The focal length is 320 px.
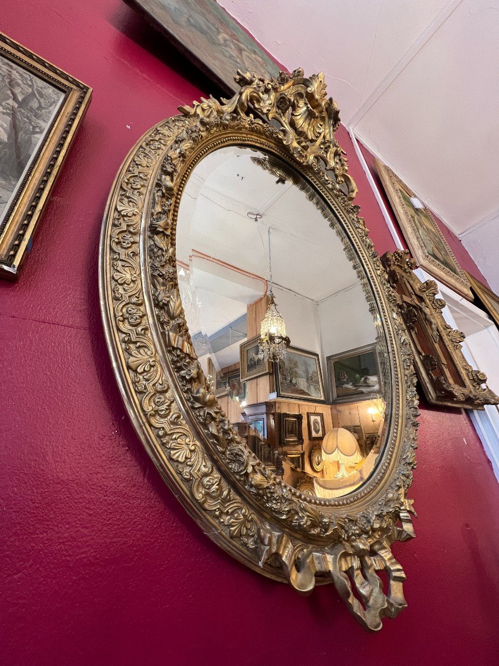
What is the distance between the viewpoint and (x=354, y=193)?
109 cm

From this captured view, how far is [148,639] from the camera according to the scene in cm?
37

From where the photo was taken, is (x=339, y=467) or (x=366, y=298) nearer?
(x=339, y=467)

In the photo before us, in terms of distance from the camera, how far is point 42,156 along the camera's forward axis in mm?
507

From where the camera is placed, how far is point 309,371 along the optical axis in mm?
686

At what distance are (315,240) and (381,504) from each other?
68 centimetres

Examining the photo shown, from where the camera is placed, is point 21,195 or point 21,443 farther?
point 21,195

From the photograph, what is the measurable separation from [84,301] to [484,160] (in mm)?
2816

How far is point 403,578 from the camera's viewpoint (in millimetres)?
491

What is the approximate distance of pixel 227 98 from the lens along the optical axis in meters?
1.02

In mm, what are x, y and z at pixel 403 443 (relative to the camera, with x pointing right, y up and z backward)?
(360, -256, -740)

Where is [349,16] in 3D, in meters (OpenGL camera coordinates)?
(0.47, 1.48, -1.49)

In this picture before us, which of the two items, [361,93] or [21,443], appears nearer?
[21,443]

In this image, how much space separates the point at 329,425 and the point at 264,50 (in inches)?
70.3

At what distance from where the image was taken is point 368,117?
6.27ft

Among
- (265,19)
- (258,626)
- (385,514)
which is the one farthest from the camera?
(265,19)

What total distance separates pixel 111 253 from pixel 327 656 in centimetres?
72

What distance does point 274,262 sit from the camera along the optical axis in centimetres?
78

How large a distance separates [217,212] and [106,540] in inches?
24.6

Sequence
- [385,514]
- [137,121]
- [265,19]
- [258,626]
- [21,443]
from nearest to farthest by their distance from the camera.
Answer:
[21,443]
[258,626]
[385,514]
[137,121]
[265,19]

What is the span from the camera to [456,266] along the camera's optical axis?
2.01 metres

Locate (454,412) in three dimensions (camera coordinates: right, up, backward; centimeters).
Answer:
(73, -28, -113)

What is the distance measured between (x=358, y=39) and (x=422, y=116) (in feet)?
2.11
